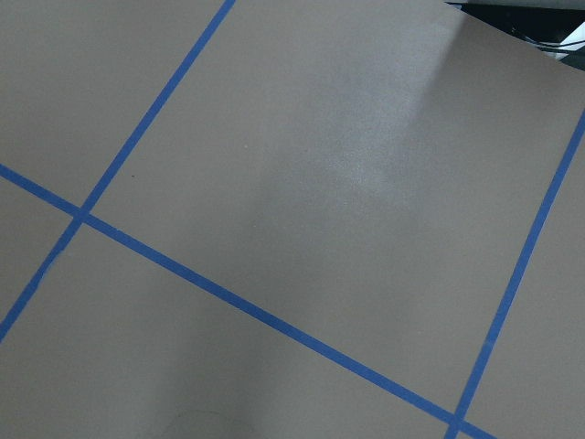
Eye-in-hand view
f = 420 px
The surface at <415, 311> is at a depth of 407 millimeters.
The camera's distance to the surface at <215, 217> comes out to 414 millimeters.
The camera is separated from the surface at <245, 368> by 387 millimeters.
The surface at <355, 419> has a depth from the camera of 384 millimeters.
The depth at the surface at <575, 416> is 396 millimeters.
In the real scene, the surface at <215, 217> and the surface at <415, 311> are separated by 215 millimeters, point to point.
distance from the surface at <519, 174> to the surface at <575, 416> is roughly 240 millimeters
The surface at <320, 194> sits 426 millimeters from the camera.
